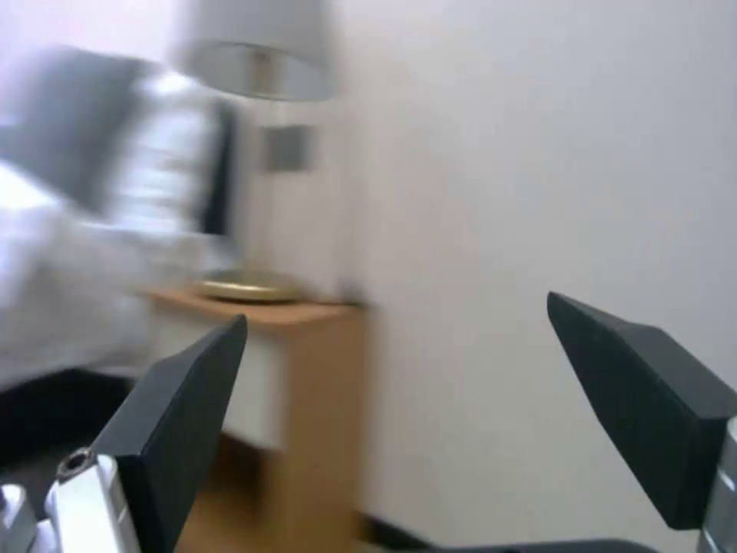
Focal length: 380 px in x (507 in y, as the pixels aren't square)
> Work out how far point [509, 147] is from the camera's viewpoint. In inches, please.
29.2 in
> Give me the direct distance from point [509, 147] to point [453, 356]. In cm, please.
33.9 cm
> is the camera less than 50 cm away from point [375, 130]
No
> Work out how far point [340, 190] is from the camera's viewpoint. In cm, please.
93.2 cm
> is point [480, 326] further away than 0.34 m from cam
Yes
